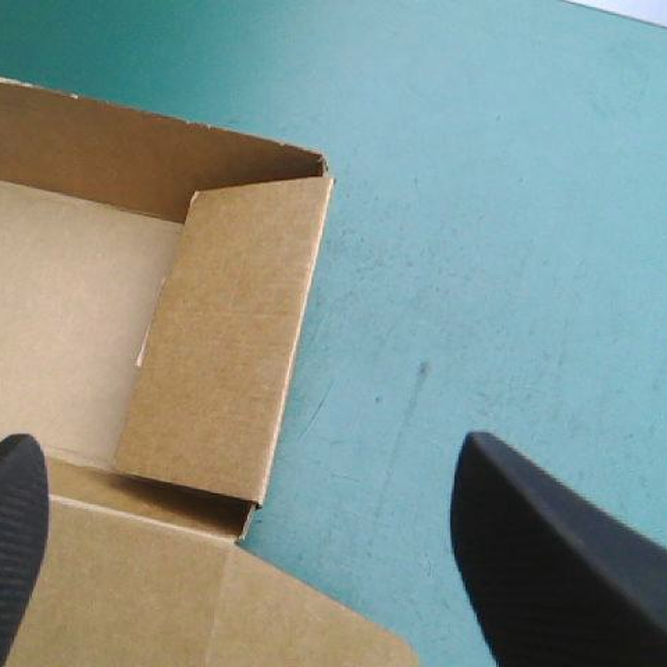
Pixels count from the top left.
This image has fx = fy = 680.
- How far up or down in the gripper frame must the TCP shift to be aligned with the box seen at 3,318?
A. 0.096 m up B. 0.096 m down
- B.
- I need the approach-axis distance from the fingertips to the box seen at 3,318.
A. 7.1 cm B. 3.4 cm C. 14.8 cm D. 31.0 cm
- D.
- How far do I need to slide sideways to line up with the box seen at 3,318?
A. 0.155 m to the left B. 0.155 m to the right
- A.
